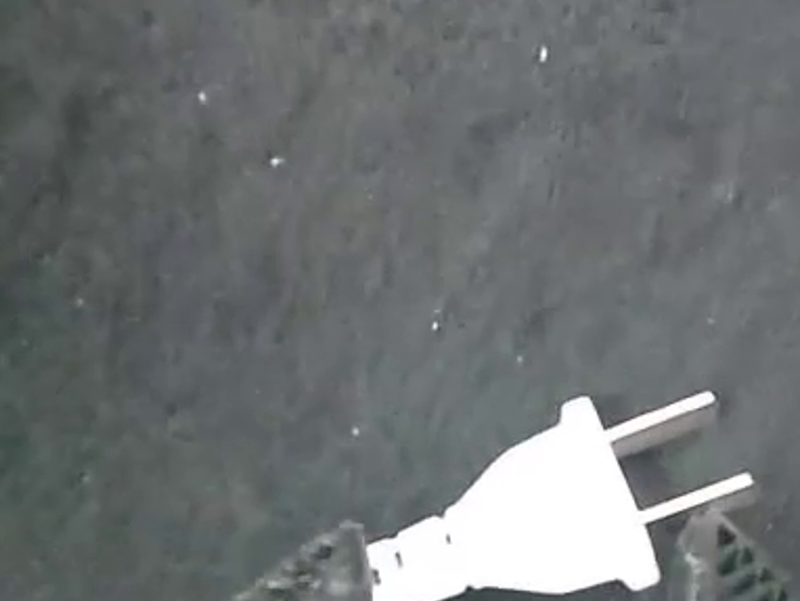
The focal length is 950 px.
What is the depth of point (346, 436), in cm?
13.1
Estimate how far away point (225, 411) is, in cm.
13.0
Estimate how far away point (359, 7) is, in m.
0.12
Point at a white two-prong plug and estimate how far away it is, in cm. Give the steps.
Pixel: (549, 514)
Edge pixels: (550, 427), (568, 594)
Size in pixels = sqrt((568 - 550)^2 + (594 - 427)^2) = 168 px
Real size: about 2.3 cm
Depth = focal length * real size / size in pixels = 950 * 2.3 / 168 = 13.0 cm
